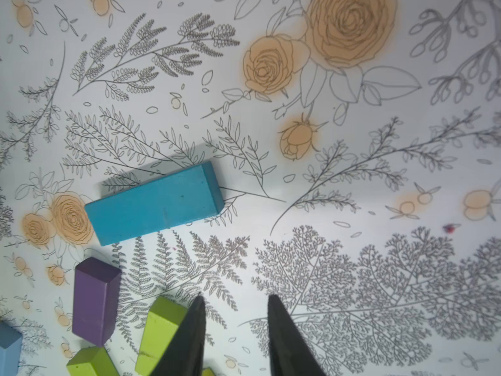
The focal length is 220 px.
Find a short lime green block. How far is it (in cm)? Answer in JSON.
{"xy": [91, 363], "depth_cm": 18.2}
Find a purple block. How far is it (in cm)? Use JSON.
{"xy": [98, 276], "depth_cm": 15.8}
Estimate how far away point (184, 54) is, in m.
0.123
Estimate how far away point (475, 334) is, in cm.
12.3
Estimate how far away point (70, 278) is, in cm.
18.5
